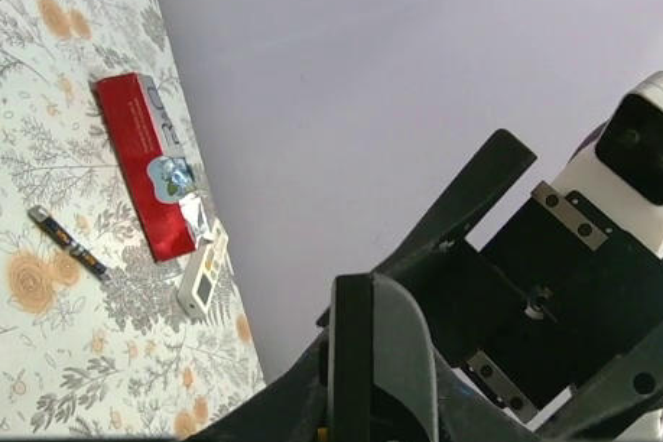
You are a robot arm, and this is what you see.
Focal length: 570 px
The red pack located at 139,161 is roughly 6 cm across.
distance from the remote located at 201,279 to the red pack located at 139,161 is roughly 14 cm
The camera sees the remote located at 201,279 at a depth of 63 cm.
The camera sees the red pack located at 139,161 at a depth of 56 cm.
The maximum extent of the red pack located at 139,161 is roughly 18 cm.
